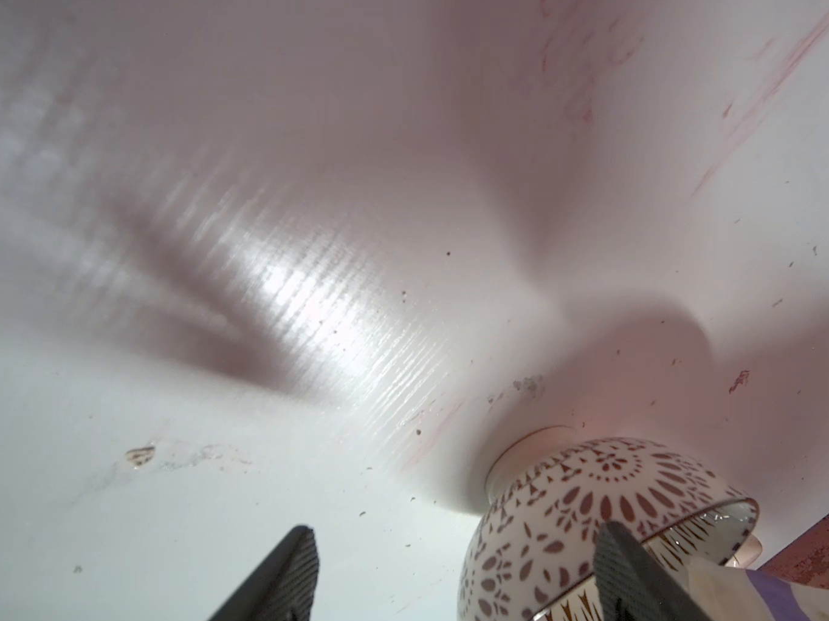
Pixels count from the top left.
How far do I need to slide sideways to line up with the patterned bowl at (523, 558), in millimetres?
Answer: 19 mm to the right
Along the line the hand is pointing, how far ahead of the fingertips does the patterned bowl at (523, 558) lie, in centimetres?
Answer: Approximately 1 cm
